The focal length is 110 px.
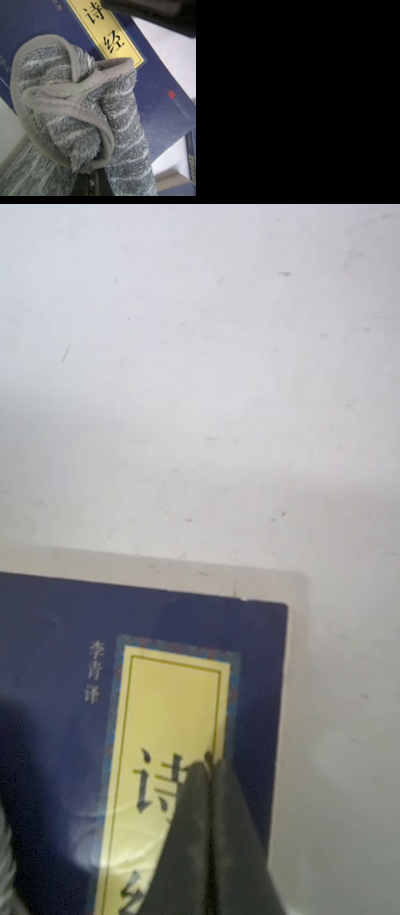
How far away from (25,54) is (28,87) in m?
0.023

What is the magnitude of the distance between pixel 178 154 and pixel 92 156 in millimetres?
114

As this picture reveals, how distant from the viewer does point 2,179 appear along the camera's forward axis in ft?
0.272

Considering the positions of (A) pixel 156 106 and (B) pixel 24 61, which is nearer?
(B) pixel 24 61

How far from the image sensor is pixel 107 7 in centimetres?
9.4

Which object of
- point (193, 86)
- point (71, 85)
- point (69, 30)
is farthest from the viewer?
point (193, 86)

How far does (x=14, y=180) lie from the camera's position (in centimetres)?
8.3

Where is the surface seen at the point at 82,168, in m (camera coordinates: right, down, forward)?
(-0.010, 0.043, 0.072)

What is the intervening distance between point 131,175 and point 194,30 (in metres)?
0.105

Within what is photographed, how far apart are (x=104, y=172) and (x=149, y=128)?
0.196 feet

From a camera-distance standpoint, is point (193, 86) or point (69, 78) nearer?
point (69, 78)

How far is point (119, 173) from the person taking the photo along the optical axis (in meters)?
0.089

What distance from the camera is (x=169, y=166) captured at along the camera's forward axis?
129 mm

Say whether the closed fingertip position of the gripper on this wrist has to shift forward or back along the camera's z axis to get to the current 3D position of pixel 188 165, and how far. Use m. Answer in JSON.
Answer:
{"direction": "forward", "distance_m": 0.039}

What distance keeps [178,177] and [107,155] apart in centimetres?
10.0

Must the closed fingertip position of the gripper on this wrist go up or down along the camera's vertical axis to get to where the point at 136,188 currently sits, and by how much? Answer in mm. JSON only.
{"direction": "down", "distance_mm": 20}

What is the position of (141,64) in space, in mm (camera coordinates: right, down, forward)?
(41, -29, 104)

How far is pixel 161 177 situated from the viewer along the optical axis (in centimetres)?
12.3

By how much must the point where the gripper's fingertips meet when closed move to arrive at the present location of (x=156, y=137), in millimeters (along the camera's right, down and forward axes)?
(61, -14, 13)

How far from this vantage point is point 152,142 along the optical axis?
4.26 inches

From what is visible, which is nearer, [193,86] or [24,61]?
[24,61]

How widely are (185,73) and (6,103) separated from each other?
0.609 ft

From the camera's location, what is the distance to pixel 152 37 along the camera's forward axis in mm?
119

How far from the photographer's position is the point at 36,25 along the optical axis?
8.6 centimetres

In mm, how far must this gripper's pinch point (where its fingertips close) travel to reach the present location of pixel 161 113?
75

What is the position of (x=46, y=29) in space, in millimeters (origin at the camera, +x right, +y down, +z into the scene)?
(-42, -53, 88)

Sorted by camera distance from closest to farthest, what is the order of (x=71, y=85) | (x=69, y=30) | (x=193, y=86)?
(x=71, y=85) → (x=69, y=30) → (x=193, y=86)
